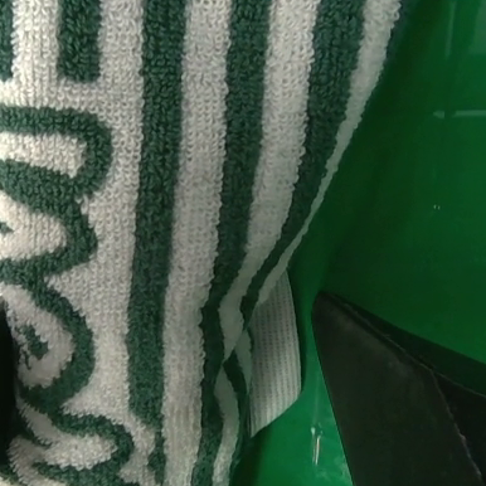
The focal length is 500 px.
sideways offset of the towel located at <155, 91> from fingertips (cm; positive means left) = 0.2
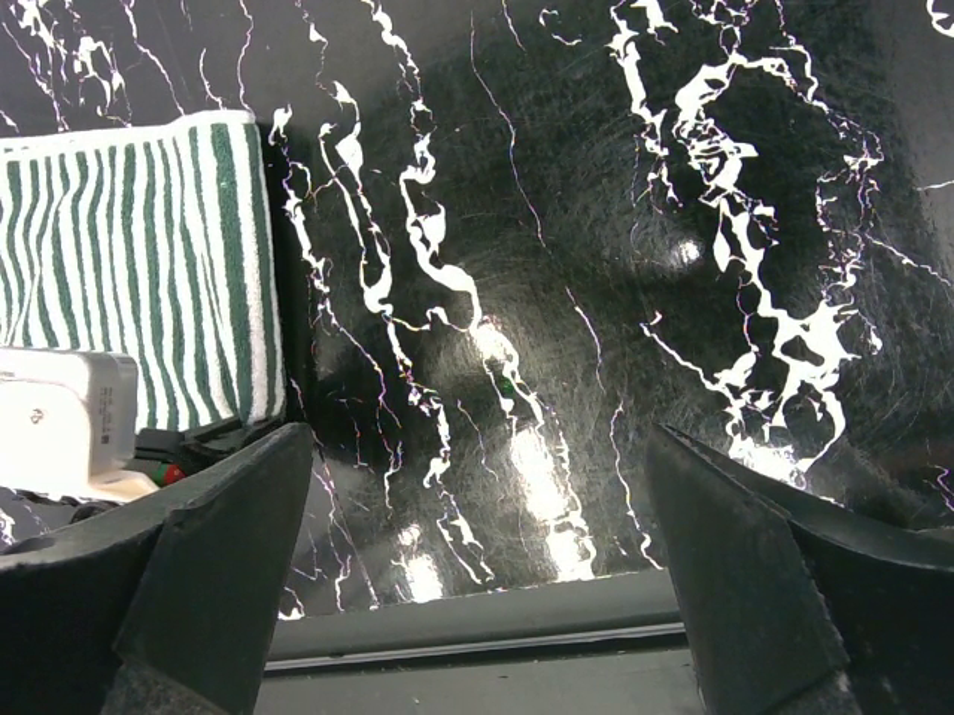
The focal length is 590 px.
sideways offset of the striped towel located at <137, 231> from fingertips (cm; use signs: + is left) = 21.5
